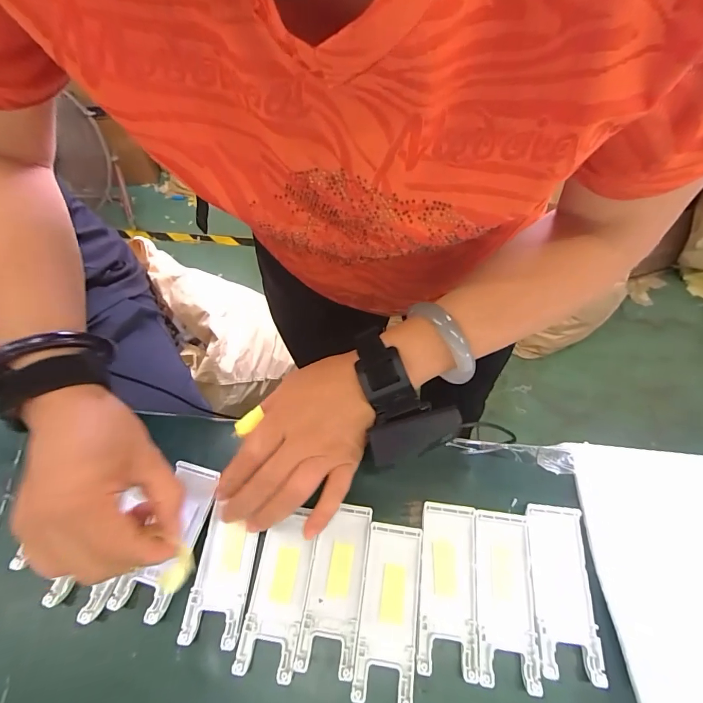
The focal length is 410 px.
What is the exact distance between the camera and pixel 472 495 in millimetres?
329

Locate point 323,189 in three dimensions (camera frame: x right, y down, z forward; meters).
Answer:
(-0.015, -0.090, 0.225)

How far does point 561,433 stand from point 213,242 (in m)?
1.300

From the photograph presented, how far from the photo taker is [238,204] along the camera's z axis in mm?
250

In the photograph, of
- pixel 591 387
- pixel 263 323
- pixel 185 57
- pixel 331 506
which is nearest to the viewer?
pixel 185 57

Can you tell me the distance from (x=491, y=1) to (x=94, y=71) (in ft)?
0.581

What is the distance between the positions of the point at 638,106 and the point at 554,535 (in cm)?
27.9

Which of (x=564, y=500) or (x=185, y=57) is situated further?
(x=564, y=500)

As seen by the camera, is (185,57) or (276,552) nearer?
(185,57)

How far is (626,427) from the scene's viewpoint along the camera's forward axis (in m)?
1.056

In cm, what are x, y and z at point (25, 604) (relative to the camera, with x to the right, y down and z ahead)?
(-24.1, 18.8, 30.1)

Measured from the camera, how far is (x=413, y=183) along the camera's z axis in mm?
219

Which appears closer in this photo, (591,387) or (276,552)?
(276,552)

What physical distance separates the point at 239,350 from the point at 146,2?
65.4 centimetres

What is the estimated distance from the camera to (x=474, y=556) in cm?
30.1

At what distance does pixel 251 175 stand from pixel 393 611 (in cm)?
30.5

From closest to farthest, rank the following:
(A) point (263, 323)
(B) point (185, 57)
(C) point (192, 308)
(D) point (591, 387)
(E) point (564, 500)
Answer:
1. (B) point (185, 57)
2. (E) point (564, 500)
3. (C) point (192, 308)
4. (A) point (263, 323)
5. (D) point (591, 387)

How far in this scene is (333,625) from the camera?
0.925 ft

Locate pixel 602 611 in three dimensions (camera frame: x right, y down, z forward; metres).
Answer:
(0.170, 0.176, 0.276)

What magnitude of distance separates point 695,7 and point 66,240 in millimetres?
375

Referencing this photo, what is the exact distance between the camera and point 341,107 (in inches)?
7.54

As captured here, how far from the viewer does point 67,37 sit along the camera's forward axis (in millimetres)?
180

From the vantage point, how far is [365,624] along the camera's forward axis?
0.281 metres
